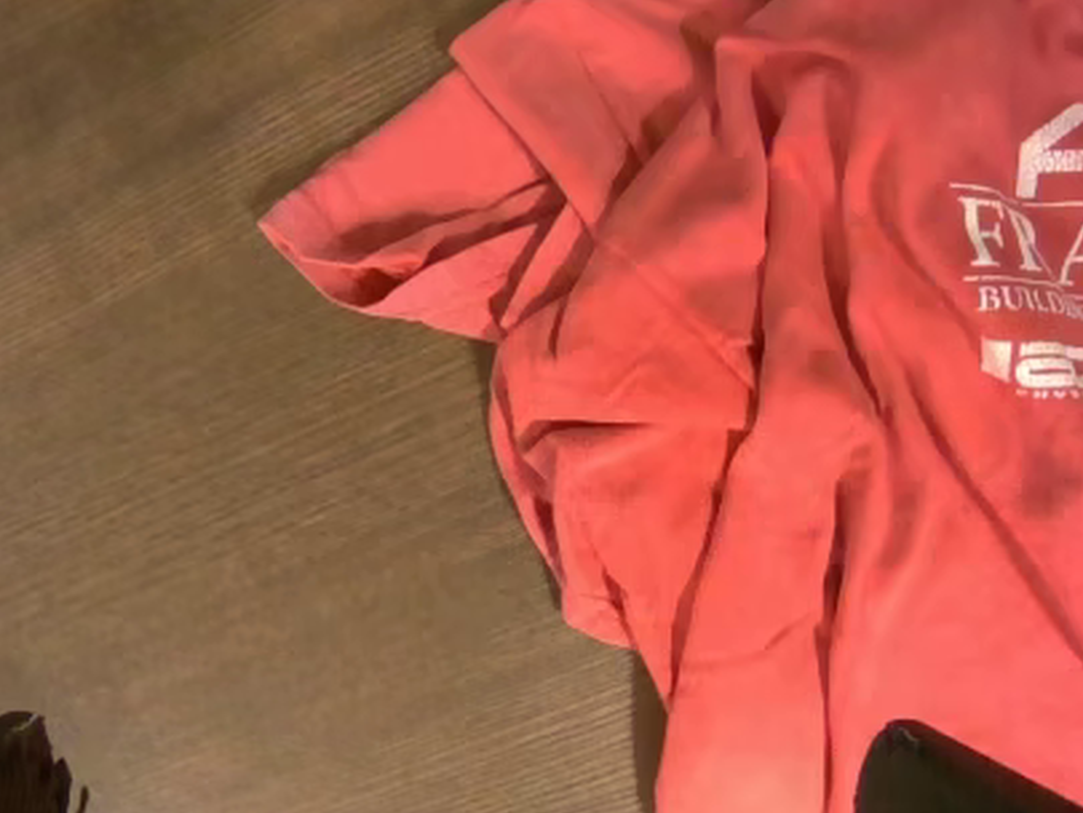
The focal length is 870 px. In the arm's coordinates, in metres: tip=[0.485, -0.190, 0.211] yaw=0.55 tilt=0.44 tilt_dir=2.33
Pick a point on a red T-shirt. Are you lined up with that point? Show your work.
Red T-shirt: at (867, 223)
Where the gripper would land: (519, 542)
Error right in the image ≈ 0.107 m
Error up in the image ≈ 0.104 m
Image right, in the arm's axes = (cos(yaw), sin(yaw)) = (cos(0.55), sin(0.55)) = (0.853, 0.523)
Image up, in the arm's axes = (-sin(yaw), cos(yaw)) = (-0.523, 0.853)
Move = error right × image right + error up × image up = 0.107 × (0.853, 0.523) + 0.104 × (-0.523, 0.853) = (0.037, 0.145) m
Goal = tip + move = (0.485, -0.190) + (0.037, 0.145) = (0.522, -0.045) m
Distance to move = √(0.037² + 0.145²) = 0.150 m
Lined up (within 0.02 m)? 0.150 ≥ 0.02, so no
